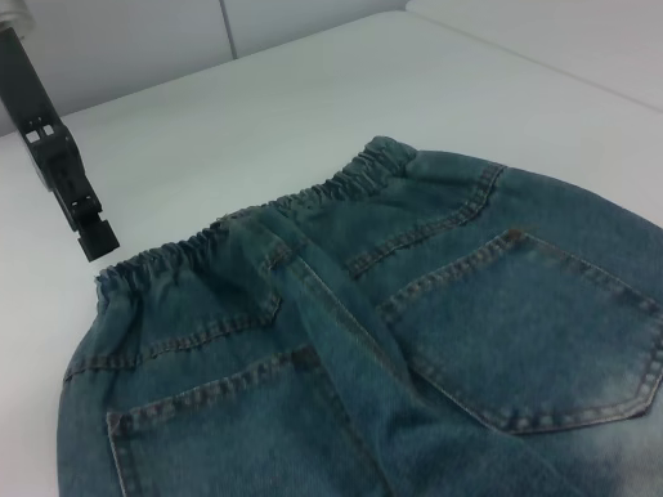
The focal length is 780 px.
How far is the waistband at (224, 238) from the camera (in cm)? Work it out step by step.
True span ≈ 23.0 cm
Endpoints: (99, 299), (411, 148)
Apparent span = √((411 - 99)² + (299 - 148)²) = 347 px
Distance from the camera = focal length · true span / apparent span = 780 · 23.0 / 347 = 51.7 cm
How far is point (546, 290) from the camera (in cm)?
40.9
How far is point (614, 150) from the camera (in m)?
0.528
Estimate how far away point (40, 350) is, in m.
0.477
